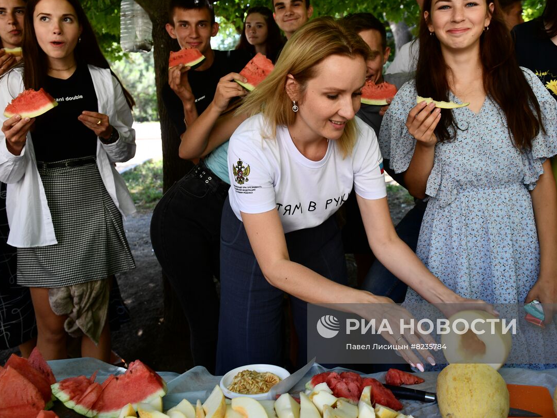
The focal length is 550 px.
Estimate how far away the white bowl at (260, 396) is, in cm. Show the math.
Endpoints: (221, 377), (289, 376)
Actual size ≈ 27.8 cm
Apparent size = √((289 − 221)² + (377 − 376)²) = 68 px
Distance = focal length × actual size / apparent size = 550 × 27.8 / 68 = 224.9 cm
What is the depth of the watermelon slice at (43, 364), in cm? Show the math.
Endpoints: (31, 351), (54, 383)
Actual size ≈ 16.1 cm
Apparent size = √((54 − 31)² + (383 − 351)²) = 39 px
Distance = focal length × actual size / apparent size = 550 × 16.1 / 39 = 227.1 cm
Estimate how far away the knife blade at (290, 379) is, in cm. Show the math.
Endpoints: (270, 394), (315, 361)
Actual size ≈ 20.7 cm
Apparent size = √((315 − 270)² + (394 − 361)²) = 56 px
Distance = focal length × actual size / apparent size = 550 × 20.7 / 56 = 203.3 cm
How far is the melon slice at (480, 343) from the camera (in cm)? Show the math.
Endpoints: (440, 339), (512, 339)
Actual size ≈ 26.2 cm
Apparent size = 512 − 440 = 72 px
Distance = focal length × actual size / apparent size = 550 × 26.2 / 72 = 200.1 cm
